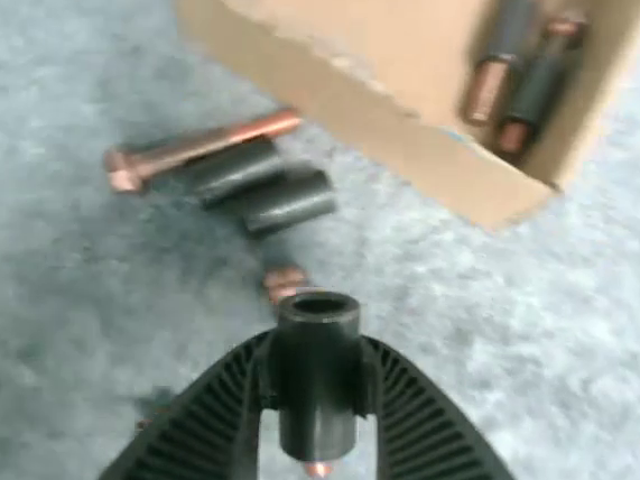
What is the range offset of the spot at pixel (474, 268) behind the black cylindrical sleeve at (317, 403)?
Around 3.4 inches
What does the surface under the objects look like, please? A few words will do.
A mottled grey surface
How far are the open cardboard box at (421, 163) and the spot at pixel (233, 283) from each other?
Around 3.3 inches
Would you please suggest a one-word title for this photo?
Assembly
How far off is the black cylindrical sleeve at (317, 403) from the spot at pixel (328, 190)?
Around 3.6 inches
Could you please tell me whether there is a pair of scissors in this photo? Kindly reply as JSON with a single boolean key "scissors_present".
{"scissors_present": false}
